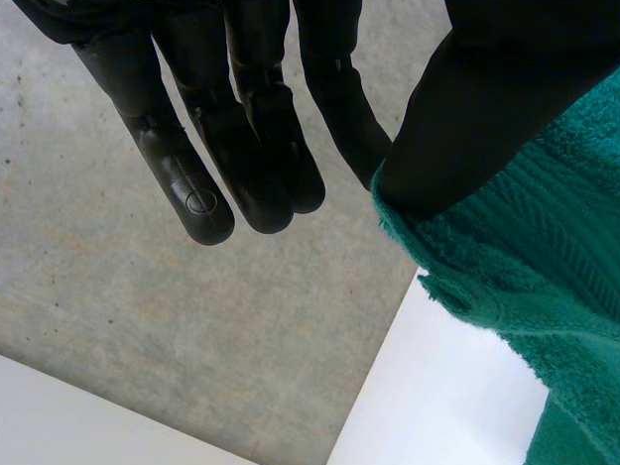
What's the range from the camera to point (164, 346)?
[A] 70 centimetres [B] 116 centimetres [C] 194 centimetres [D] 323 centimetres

A

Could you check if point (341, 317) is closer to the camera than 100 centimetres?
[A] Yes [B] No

A

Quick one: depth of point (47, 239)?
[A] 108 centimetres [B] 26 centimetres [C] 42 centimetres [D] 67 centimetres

D

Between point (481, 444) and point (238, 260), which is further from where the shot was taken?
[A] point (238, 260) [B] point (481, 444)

A

